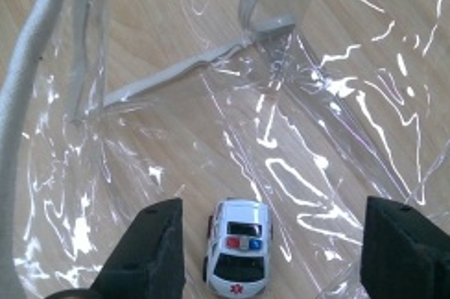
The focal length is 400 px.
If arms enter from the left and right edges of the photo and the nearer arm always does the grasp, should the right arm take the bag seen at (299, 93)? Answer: yes
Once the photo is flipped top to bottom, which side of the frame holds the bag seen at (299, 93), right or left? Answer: right
